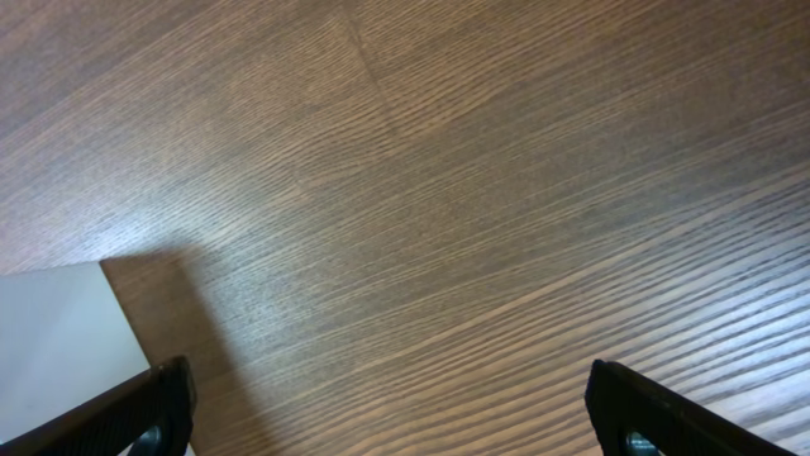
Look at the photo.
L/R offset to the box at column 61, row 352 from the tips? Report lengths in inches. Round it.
8 to the left
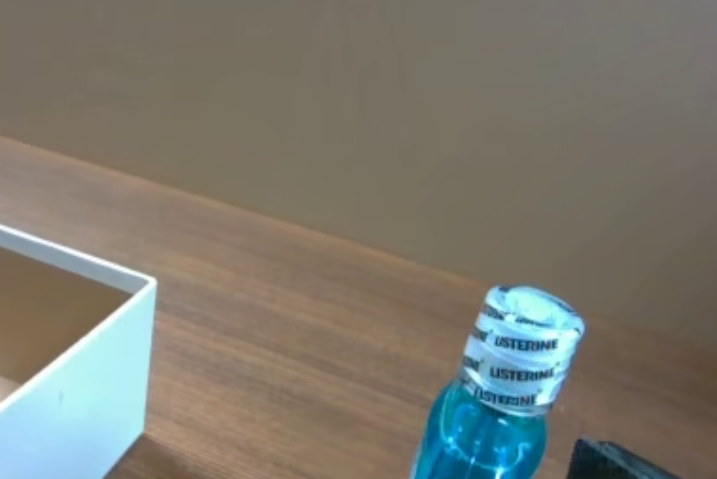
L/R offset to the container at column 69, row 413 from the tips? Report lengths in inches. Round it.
4 to the left
